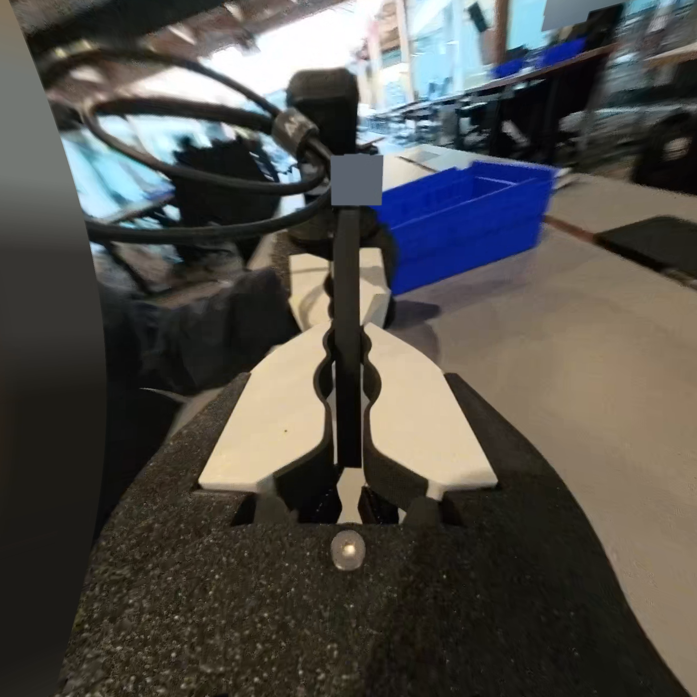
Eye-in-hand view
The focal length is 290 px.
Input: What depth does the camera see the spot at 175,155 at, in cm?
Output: 118.3 cm
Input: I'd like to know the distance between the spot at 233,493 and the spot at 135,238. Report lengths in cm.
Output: 9.1 cm
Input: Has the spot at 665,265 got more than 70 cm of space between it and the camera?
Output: No
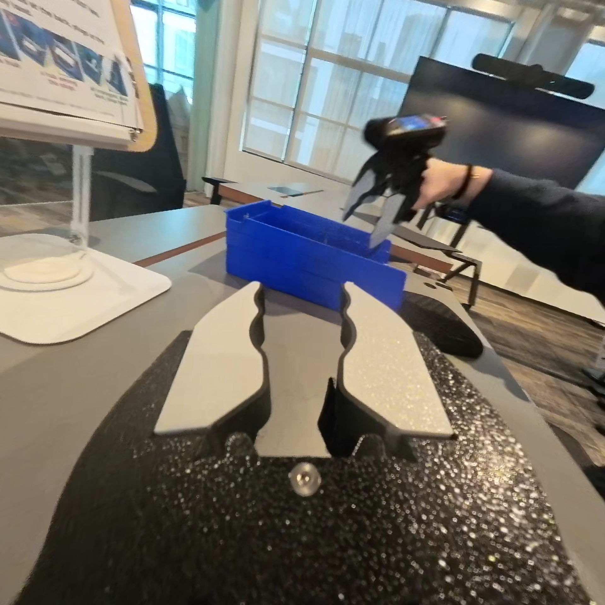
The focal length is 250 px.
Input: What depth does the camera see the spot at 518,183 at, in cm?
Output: 36.7 cm
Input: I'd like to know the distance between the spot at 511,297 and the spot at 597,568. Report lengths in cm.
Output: 457.2 cm
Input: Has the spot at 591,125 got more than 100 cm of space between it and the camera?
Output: Yes
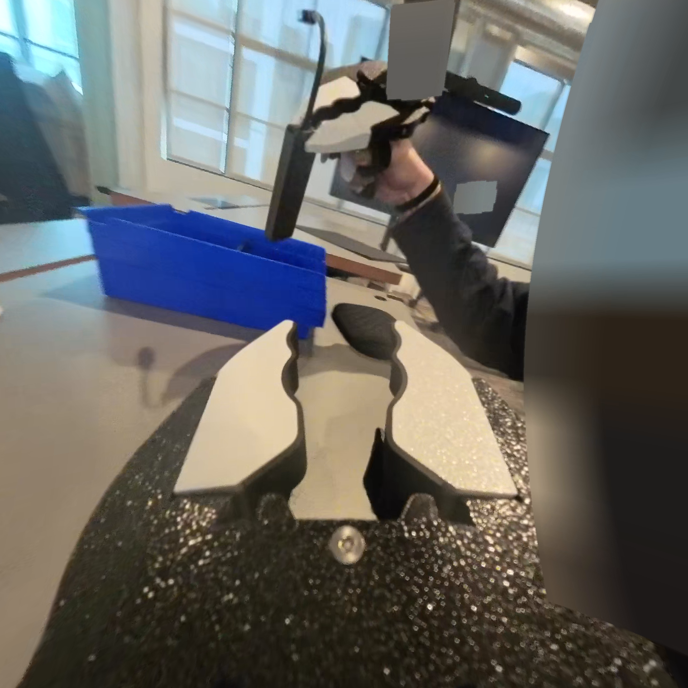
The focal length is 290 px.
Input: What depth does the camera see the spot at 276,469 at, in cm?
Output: 6.7 cm
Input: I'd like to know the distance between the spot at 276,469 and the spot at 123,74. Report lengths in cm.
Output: 465.9 cm
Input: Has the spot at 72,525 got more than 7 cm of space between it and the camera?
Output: Yes
